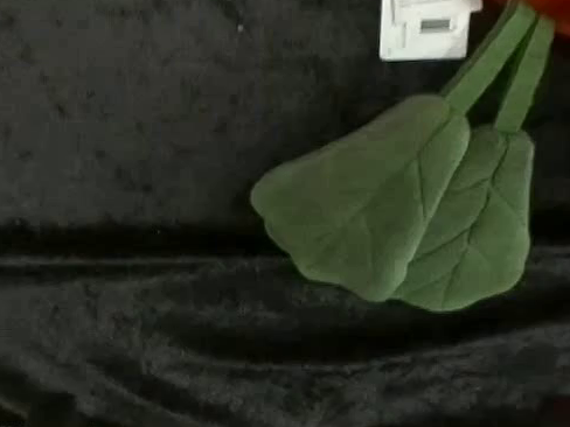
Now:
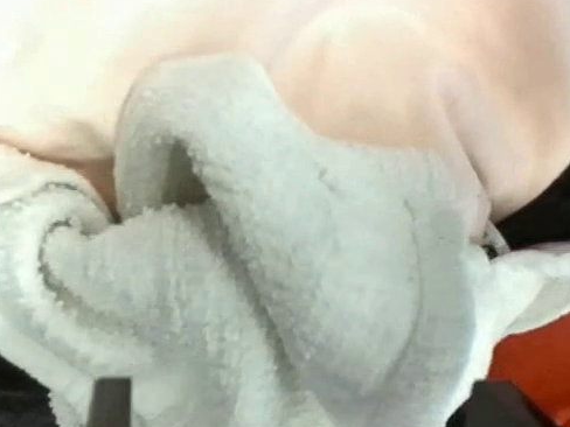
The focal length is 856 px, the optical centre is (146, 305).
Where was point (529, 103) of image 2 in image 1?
out of view
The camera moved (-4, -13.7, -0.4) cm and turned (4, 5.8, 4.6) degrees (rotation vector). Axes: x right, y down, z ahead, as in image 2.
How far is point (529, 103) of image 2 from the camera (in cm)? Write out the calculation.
Match in image 1: out of view, so can't triangulate
Depth ≈ 27.0 cm
